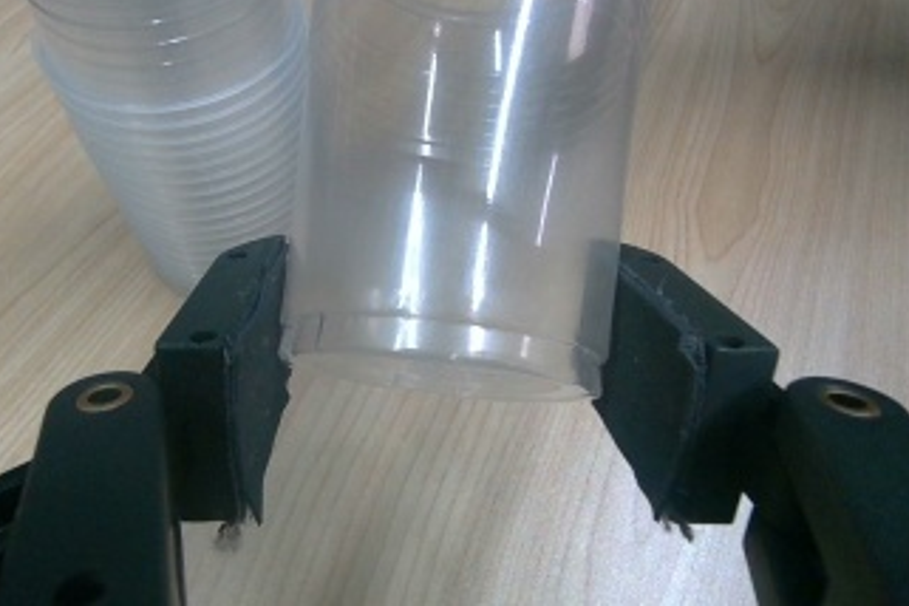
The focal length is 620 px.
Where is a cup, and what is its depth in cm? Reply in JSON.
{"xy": [474, 140], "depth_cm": 7.8}
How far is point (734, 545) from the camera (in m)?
0.171
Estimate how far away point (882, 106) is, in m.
0.271
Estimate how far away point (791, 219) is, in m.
0.236
